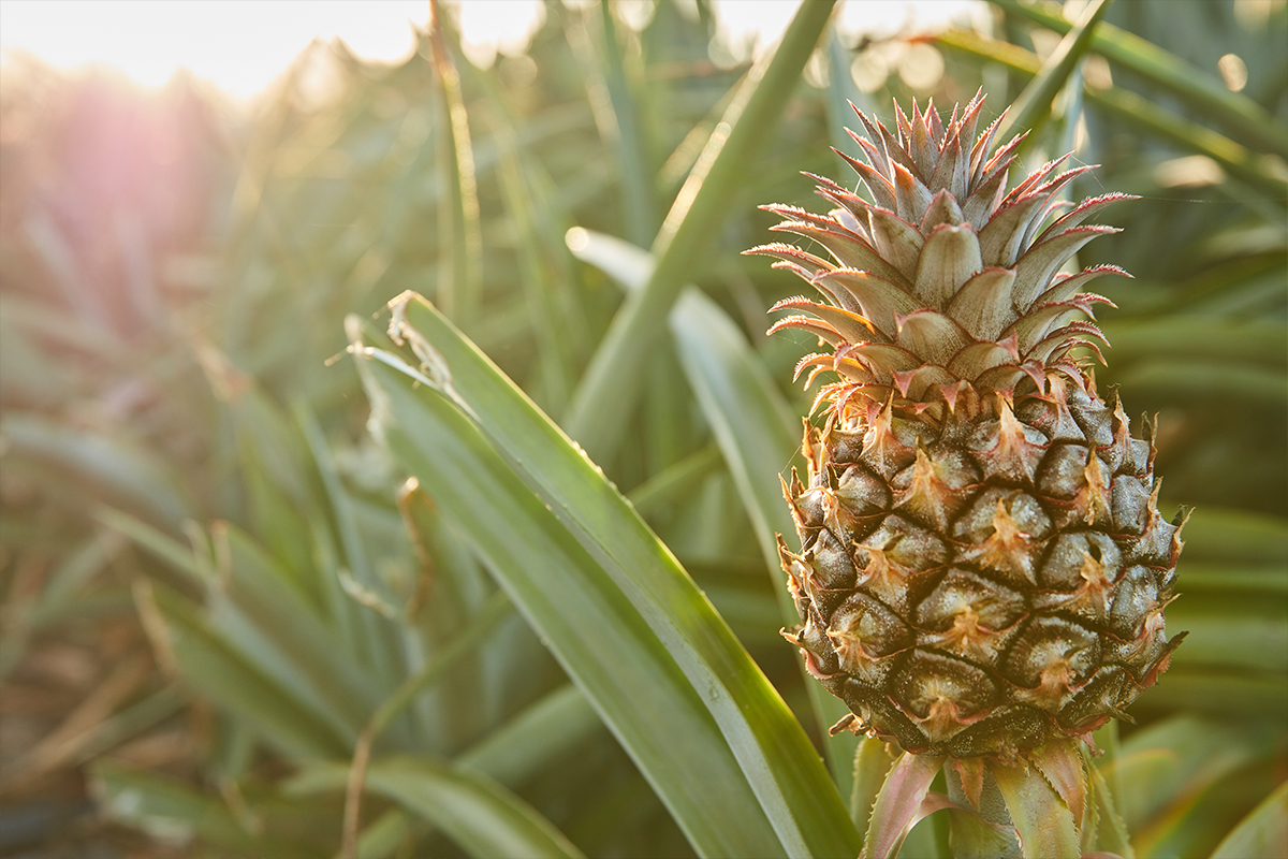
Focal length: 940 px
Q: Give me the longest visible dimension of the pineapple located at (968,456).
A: approx. 179mm
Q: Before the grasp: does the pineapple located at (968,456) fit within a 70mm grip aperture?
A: nope
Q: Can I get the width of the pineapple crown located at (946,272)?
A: approx. 103mm
